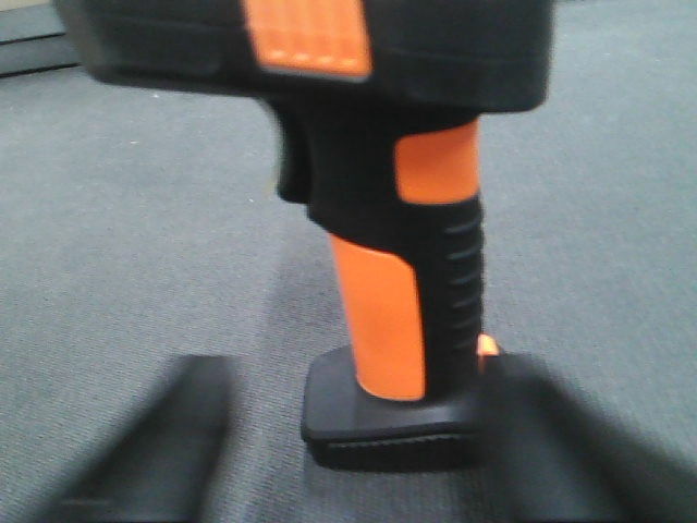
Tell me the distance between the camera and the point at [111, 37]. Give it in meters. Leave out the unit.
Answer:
0.070
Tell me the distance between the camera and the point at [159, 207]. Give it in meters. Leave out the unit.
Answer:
0.373
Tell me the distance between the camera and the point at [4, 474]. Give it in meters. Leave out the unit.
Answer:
0.219
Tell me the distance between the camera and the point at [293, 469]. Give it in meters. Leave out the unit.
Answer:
0.165
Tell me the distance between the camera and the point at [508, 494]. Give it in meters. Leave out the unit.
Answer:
0.087
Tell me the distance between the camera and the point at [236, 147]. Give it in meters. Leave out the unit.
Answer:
0.436
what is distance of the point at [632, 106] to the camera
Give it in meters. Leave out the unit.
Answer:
0.392
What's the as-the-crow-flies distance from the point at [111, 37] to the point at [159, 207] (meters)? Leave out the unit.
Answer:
0.319
